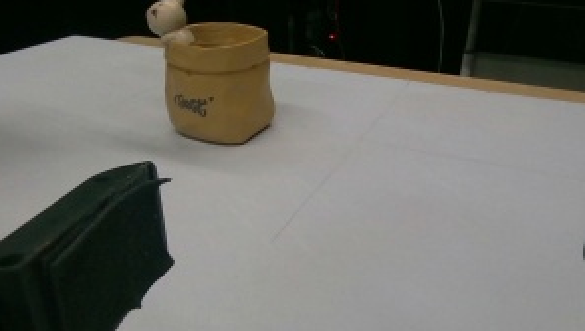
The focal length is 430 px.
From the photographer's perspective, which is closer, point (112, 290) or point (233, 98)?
point (112, 290)

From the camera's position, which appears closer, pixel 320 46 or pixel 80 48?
pixel 80 48

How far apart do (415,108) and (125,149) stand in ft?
0.810

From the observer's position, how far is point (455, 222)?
241 millimetres

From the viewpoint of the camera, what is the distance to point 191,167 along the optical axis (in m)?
0.312

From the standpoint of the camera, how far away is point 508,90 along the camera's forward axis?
18.56 inches

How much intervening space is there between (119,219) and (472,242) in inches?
7.92

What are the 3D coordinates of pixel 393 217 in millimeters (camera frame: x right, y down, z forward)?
(60, 30, 249)

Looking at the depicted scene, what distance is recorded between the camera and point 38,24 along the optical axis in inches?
52.38

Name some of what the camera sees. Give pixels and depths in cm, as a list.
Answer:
- small bear [165,18]: 31.0 cm

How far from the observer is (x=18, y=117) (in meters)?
0.402

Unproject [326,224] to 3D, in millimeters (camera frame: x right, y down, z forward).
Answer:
(20, 34, 247)

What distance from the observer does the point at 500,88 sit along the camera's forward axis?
0.477 metres

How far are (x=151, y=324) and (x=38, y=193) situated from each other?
151mm

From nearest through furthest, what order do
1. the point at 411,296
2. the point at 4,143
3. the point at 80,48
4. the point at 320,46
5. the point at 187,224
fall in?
the point at 411,296
the point at 187,224
the point at 4,143
the point at 80,48
the point at 320,46

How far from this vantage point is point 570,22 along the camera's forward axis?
1.437 meters

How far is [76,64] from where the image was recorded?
536 millimetres

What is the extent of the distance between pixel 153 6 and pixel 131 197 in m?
0.273
